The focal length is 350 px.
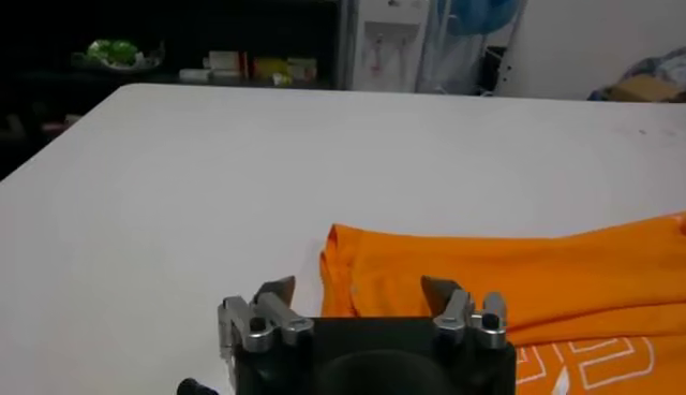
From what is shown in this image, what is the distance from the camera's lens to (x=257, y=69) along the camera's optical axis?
176.9 centimetres

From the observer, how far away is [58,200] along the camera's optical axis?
325mm

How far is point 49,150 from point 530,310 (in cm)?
51.2

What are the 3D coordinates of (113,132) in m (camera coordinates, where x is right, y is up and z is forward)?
(-0.297, 0.087, 0.444)

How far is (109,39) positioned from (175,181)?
182.3 cm

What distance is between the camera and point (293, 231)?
31.4 cm

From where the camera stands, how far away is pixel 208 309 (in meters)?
0.24

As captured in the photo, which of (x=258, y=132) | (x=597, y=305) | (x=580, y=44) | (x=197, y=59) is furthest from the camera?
(x=580, y=44)

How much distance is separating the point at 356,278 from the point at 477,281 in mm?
98

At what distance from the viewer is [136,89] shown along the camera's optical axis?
0.57 meters

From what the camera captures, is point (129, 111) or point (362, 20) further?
point (362, 20)

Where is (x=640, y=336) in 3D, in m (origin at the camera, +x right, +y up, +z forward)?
(0.221, -0.101, 0.261)

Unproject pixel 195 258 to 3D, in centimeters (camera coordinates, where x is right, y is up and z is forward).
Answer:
(-12.0, -4.5, 27.9)

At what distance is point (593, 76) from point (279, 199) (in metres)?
2.45

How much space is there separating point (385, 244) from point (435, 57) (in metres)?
1.91

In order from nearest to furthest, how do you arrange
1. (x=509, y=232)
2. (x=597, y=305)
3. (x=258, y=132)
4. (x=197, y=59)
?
(x=597, y=305), (x=509, y=232), (x=258, y=132), (x=197, y=59)

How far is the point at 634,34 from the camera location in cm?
198.0

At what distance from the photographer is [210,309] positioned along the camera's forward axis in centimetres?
24.1

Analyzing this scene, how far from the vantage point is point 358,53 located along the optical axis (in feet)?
5.01

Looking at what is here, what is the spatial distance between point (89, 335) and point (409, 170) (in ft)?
1.09

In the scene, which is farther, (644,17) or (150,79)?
(644,17)

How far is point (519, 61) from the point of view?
1996 millimetres

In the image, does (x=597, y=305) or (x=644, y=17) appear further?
(x=644, y=17)
